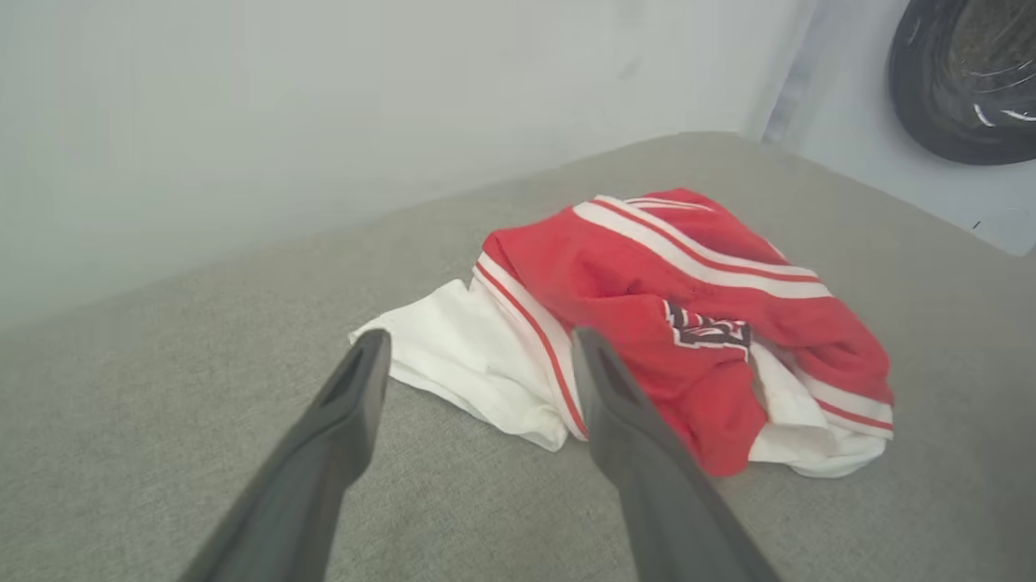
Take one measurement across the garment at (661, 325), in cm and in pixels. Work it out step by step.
Real size: about 24.0 cm
Endpoints: (437, 291), (887, 361)
Size in the image = sqrt((887 - 437)^2 + (361 - 291)^2) = 455 px
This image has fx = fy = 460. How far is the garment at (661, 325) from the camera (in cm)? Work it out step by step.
Distance from the camera = focal length * real size / size in the image = 460 * 24.0 / 455 = 24.3 cm
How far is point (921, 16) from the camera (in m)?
0.754
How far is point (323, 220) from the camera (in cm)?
56.3
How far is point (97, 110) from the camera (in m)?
0.383
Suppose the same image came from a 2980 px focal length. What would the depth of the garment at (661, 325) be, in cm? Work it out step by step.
Distance from the camera = focal length * real size / size in the image = 2980 * 24.0 / 455 = 157.2 cm
